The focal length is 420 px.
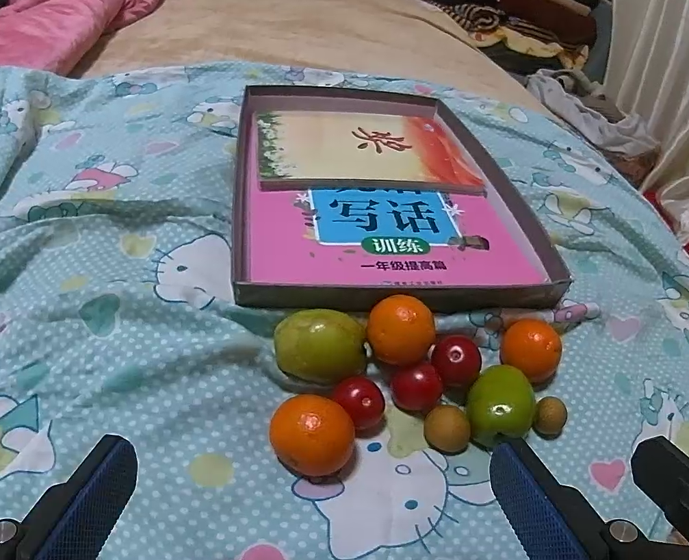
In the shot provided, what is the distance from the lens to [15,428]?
0.529ft

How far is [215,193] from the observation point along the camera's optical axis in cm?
30.9

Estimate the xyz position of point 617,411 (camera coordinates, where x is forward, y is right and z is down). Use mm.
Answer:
(236, 189, 84)

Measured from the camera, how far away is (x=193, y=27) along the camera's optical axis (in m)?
0.697

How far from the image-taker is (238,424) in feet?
0.641

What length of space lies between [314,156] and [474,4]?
1.473 meters

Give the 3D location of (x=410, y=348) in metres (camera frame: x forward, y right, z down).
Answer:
(0.218, 0.035, 0.036)

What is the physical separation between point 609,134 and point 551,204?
108.0cm

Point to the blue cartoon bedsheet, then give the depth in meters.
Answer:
(107, 330), 0.212 meters

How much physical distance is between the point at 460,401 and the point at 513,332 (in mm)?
57

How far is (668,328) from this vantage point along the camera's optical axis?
0.304 metres

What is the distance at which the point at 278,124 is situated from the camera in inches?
15.51

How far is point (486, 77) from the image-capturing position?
0.717 m

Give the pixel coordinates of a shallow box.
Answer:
(394, 294)

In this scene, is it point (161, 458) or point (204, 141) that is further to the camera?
point (204, 141)

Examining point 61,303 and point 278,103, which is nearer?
point 61,303

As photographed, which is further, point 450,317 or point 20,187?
point 20,187

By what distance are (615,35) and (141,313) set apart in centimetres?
198.7

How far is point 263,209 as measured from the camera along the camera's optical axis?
31.4 centimetres
